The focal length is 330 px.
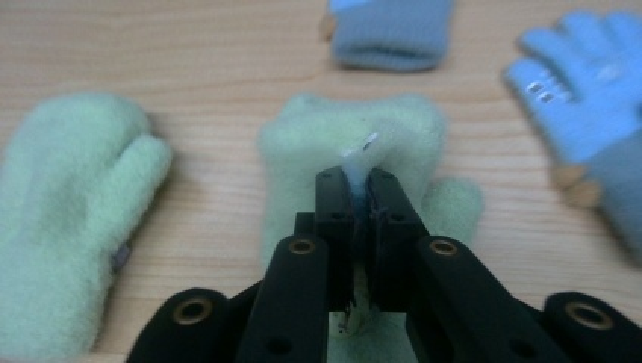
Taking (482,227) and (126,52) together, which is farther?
(126,52)

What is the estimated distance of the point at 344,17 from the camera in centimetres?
18.4

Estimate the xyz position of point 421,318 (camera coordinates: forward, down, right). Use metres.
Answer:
(0.066, 0.028, 0.020)

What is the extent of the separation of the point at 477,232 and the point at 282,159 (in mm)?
84

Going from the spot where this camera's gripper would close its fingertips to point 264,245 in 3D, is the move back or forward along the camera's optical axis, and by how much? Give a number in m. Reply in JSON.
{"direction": "forward", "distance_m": 0.021}

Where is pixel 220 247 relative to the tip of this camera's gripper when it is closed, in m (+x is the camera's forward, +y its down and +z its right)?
(0.027, 0.021, -0.051)

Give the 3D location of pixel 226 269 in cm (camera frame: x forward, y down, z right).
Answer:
(13.4, 3.6, -3.8)

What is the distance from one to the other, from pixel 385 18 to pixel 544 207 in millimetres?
120

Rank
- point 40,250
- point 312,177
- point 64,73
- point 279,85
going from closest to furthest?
point 312,177, point 40,250, point 279,85, point 64,73

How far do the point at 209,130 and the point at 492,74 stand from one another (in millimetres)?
147

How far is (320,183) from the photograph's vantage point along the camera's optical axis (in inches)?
3.37

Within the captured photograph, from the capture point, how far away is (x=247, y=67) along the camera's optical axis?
189 mm

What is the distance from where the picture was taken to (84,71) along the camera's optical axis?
20.3 cm

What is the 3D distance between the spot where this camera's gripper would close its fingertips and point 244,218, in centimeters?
5.3

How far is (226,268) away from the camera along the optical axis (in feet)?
0.440

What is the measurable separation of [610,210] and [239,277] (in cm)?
14.2

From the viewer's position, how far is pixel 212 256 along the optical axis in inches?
5.41

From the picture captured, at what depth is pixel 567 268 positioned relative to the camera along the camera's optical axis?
4.73 inches

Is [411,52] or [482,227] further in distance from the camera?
[411,52]

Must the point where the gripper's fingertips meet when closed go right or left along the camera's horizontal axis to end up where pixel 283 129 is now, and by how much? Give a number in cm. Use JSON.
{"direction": "left", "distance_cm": 2.0}

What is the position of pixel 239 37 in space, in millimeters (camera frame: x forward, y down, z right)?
(203, -89, -50)

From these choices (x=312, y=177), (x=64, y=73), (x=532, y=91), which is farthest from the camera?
(x=64, y=73)

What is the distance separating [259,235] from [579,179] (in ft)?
0.425

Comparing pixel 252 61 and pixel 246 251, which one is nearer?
pixel 246 251

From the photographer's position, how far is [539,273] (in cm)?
12.0

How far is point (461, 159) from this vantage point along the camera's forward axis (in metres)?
0.145

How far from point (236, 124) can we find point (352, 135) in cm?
9.5
